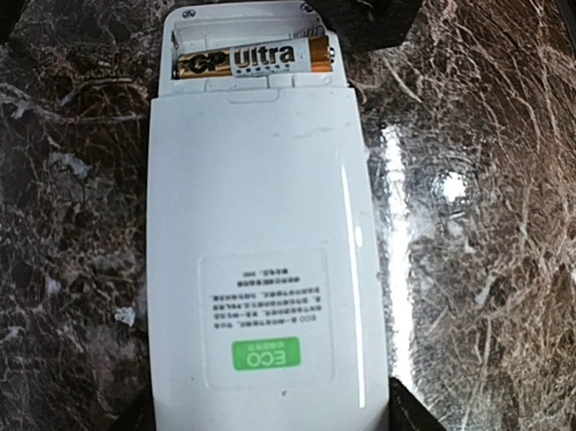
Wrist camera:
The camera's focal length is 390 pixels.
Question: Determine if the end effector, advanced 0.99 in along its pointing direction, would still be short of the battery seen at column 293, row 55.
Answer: yes

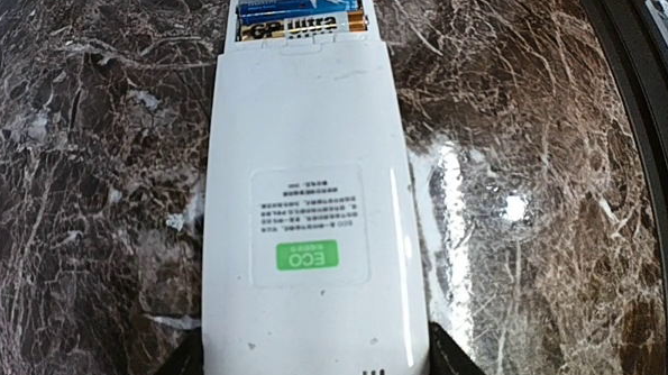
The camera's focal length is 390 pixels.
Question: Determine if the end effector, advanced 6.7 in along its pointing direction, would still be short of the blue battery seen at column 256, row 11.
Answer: no

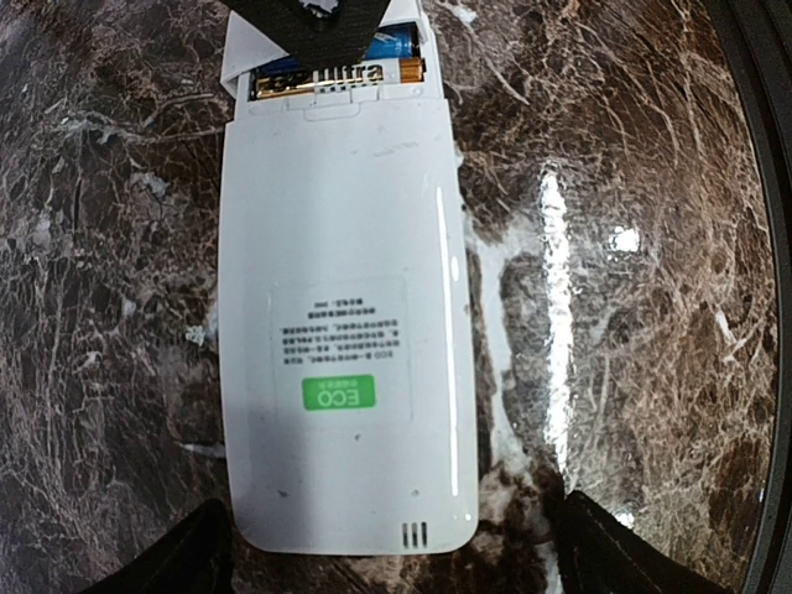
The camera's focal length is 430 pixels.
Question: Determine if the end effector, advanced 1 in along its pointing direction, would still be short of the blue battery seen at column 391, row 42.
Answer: yes

